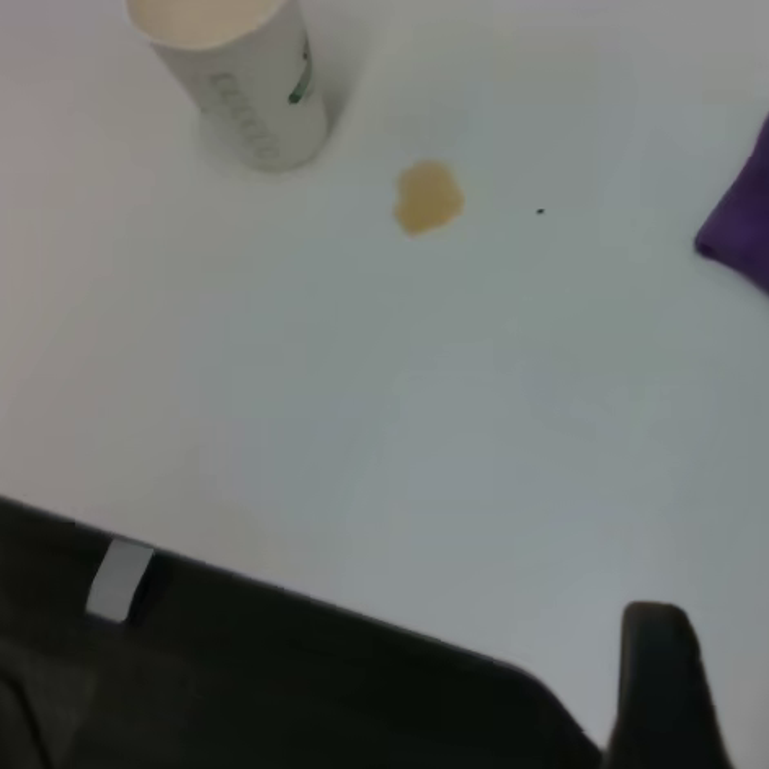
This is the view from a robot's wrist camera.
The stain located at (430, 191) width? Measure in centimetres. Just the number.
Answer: 3.8
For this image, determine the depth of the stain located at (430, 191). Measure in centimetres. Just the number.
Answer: 56.5
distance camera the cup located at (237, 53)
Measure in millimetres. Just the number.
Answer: 480
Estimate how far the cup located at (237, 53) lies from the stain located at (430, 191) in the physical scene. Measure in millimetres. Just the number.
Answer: 131
